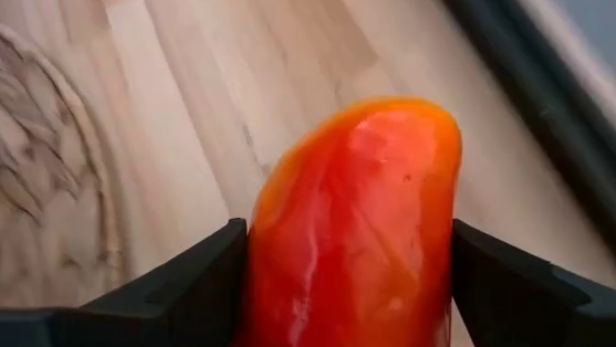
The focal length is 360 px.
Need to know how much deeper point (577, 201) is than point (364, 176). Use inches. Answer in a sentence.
In this image, point (577, 201) is behind point (364, 176) by roughly 1.9 in.
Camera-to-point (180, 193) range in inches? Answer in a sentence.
Point (180, 193) appears at a camera distance of 6.3 in.
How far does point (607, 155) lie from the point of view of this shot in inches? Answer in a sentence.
Point (607, 155) sits 5.0 in from the camera.
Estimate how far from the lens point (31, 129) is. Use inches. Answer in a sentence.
In camera coordinates, point (31, 129) has a depth of 6.8 in.
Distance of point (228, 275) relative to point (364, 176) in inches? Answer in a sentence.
The estimated distance from point (228, 275) to point (364, 176) is 1.5 in.
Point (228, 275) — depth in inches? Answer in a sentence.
Seen from the camera, point (228, 275) lies at a depth of 3.3 in.
